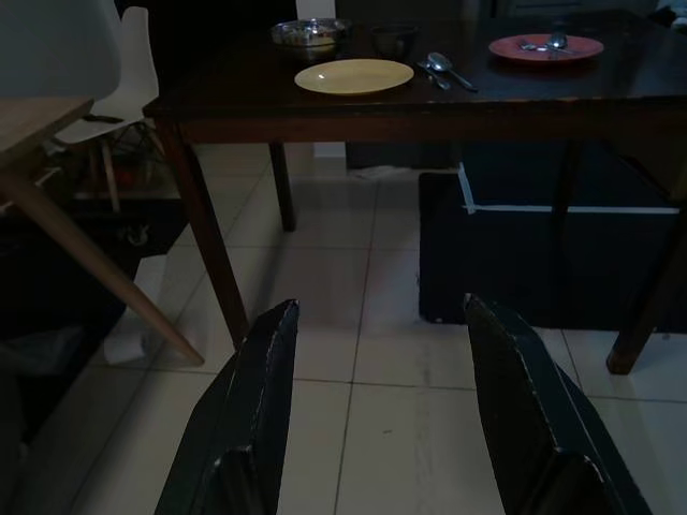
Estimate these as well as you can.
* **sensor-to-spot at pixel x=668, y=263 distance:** 85.1 cm
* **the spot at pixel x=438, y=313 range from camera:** 123.2 cm
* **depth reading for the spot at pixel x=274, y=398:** 8.3 cm
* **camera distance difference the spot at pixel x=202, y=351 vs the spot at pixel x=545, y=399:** 111.2 cm
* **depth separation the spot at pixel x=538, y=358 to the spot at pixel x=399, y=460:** 84.4 cm
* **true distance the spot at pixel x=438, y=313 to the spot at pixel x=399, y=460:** 43.7 cm
